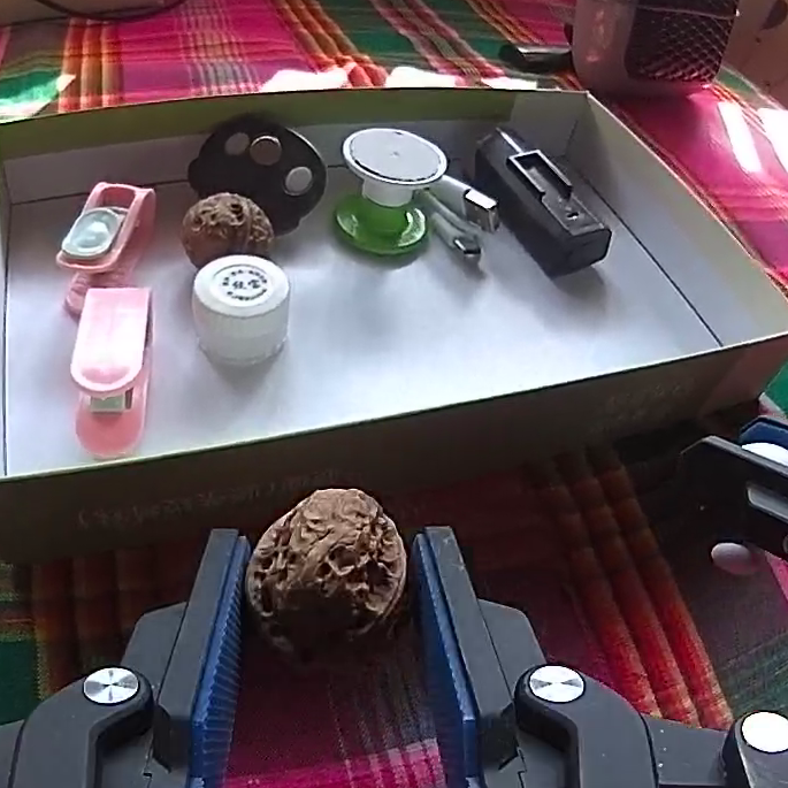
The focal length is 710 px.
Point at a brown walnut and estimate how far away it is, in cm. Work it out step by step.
Location: (326, 574)
Edges: (297, 503), (351, 640)
Apparent size = √((351 - 297)² + (640 - 503)²) = 147 px
Physical size ≈ 2.3 cm
Distance = focal length · physical size / apparent size = 710 · 2.3 / 147 = 11.1 cm
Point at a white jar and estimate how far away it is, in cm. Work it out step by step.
Location: (243, 310)
Edges: (241, 254), (241, 369)
Apparent size = 369 - 254 = 115 px
Physical size ≈ 3.2 cm
Distance = focal length · physical size / apparent size = 710 · 3.2 / 115 = 19.8 cm
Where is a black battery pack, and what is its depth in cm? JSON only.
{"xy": [542, 203], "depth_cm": 23.8}
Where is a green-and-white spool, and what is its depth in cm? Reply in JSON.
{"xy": [387, 191], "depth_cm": 22.1}
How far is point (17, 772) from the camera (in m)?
0.061
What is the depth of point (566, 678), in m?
0.077
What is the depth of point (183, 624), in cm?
9.1
